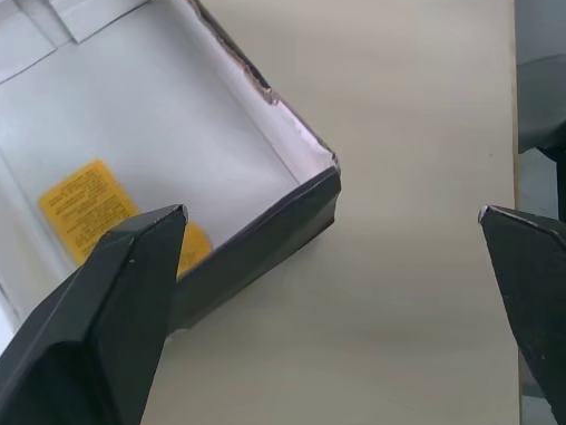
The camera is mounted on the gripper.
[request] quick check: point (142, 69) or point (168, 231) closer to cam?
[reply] point (168, 231)
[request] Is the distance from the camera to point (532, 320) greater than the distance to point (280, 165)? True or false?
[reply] False.
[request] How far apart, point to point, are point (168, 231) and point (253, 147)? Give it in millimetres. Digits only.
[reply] 120
